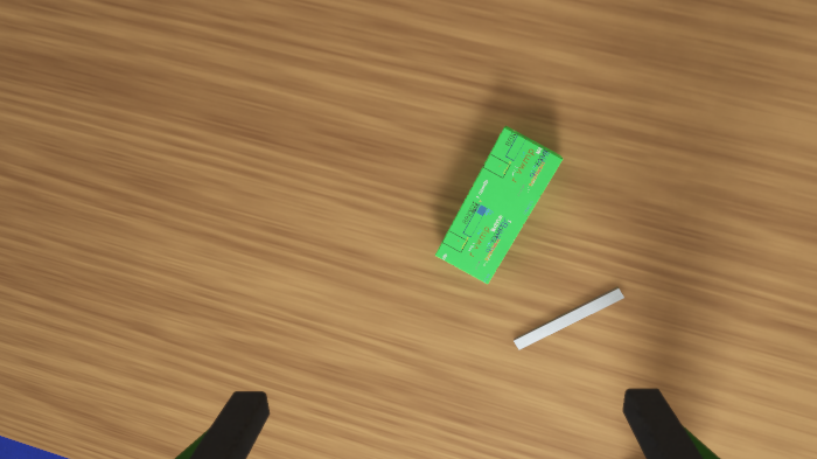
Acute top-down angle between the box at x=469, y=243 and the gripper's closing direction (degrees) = 62
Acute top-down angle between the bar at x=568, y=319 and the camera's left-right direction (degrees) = 35
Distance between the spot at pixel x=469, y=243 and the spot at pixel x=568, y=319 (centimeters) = 10.8
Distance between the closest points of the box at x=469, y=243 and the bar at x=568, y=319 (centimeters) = 6.1
